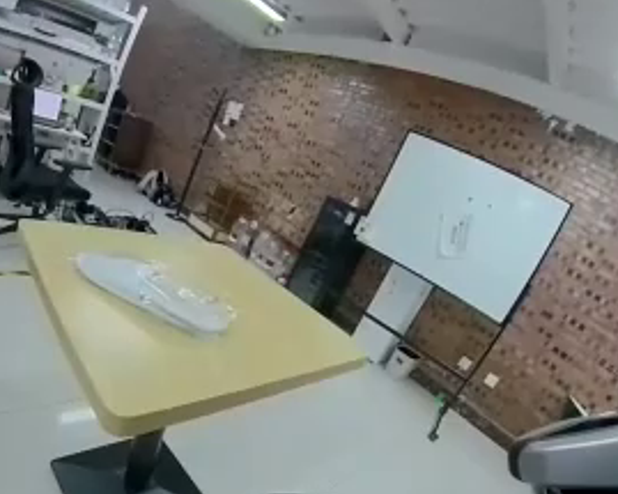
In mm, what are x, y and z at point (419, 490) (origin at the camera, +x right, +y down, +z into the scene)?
(570, 1162, 1396)

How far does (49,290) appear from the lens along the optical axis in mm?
430

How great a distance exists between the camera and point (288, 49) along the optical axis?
4.015m

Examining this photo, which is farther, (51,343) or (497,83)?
(497,83)

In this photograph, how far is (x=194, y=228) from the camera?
4.117 metres

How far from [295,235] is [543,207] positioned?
6.459 ft

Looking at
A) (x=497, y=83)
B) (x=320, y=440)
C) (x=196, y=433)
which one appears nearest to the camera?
(x=196, y=433)

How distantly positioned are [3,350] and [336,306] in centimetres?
267.1

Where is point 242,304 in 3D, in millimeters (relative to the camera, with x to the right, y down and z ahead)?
(-139, 117, 710)

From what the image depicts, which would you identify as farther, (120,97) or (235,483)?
(120,97)

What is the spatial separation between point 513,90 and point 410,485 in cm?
297.7

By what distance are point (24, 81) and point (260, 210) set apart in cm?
261.8

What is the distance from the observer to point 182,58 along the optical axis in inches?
205.42

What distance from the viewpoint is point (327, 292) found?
2913 mm

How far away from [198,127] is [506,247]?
4185mm

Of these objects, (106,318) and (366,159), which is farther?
(366,159)

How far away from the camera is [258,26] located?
164.35 inches

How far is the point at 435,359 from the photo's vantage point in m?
2.590

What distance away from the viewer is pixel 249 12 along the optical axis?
3.965 meters

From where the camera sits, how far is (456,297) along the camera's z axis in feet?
7.236

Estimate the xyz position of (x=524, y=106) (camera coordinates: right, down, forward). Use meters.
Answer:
(1.718, -1.186, 2.599)

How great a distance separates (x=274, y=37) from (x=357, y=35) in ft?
3.723

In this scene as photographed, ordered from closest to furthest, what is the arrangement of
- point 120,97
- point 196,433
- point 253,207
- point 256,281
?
point 256,281, point 196,433, point 253,207, point 120,97
